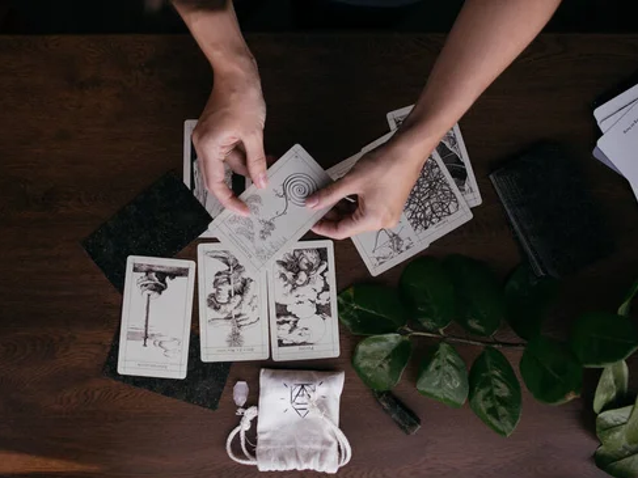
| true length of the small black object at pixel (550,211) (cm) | 13 |
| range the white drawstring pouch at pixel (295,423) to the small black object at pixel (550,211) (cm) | 33 |
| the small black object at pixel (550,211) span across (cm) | 8 |
